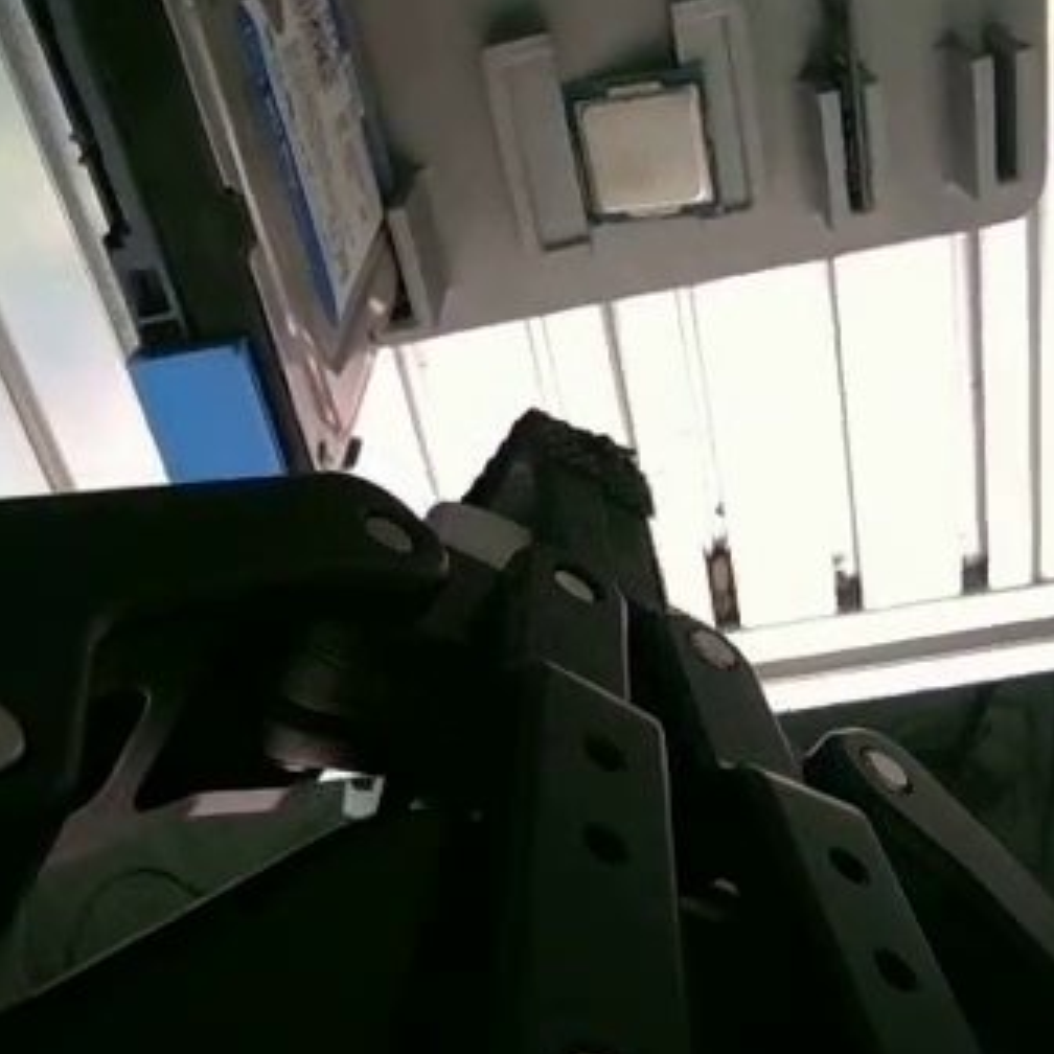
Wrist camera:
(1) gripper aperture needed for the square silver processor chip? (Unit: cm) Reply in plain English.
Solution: About 3.1 cm across.
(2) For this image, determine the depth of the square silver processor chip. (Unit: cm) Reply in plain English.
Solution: 31.9 cm from the camera.
